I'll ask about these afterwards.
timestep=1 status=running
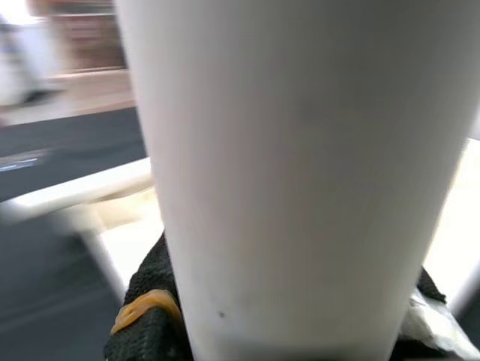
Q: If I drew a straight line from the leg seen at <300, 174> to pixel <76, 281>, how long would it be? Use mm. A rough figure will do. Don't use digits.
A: Three hundred seven millimetres.
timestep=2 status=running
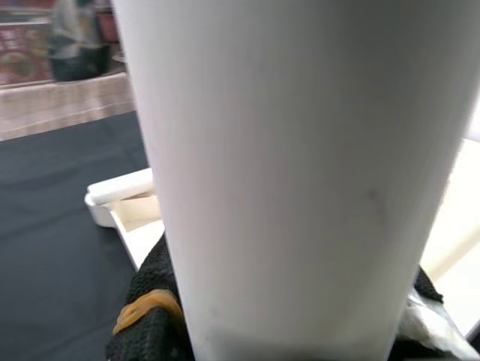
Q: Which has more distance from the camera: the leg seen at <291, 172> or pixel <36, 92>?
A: Pixel <36, 92>.
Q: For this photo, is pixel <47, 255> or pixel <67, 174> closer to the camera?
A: Pixel <47, 255>.
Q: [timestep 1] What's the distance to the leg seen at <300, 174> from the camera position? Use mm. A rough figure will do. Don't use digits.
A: Forty-eight millimetres.
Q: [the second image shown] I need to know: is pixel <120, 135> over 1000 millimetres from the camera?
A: No.
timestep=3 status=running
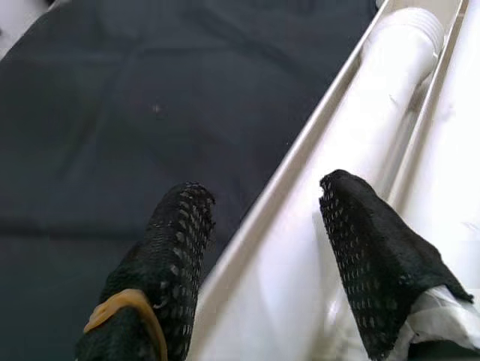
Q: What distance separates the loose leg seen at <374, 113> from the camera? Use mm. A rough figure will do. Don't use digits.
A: One hundred thirty-nine millimetres.
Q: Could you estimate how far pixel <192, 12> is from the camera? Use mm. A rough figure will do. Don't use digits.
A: Three hundred one millimetres.
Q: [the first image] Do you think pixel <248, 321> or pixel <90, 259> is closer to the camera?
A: Pixel <248, 321>.
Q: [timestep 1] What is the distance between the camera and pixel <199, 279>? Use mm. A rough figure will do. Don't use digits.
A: Sixty-two millimetres.
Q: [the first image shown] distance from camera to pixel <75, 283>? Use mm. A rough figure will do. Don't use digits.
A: Two hundred eighty-five millimetres.
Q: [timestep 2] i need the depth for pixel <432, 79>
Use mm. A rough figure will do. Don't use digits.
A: Forty millimetres.
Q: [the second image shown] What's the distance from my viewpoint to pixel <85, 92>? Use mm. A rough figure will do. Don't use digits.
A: Nine hundred forty-four millimetres.
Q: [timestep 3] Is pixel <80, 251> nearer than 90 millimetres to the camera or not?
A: No.
